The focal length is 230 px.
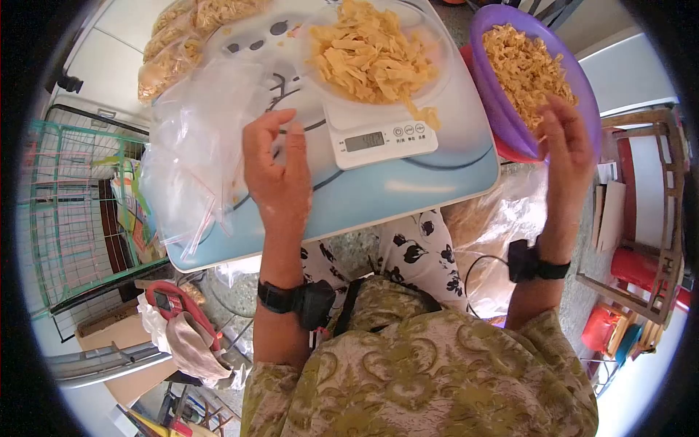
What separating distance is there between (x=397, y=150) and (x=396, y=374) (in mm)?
265

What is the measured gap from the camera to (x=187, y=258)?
0.30 metres

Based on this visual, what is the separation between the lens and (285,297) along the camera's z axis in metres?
0.25

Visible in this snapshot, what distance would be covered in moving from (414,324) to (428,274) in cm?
12.4

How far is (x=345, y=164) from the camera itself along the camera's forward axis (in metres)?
0.27

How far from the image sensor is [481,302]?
0.46m

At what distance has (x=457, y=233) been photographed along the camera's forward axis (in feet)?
1.51

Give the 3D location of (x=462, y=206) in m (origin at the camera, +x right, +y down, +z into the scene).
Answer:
(0.224, -0.027, 0.449)

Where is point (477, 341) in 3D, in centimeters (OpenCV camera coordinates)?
(13.3, 13.9, 19.9)

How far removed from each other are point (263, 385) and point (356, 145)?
324 mm

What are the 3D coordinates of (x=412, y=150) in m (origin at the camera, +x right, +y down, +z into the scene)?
(0.069, -0.086, 0.271)

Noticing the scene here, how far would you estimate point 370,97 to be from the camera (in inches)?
8.06

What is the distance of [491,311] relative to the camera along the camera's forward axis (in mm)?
454

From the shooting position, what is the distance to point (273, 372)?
8.78 inches

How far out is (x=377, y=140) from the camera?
10.62 inches
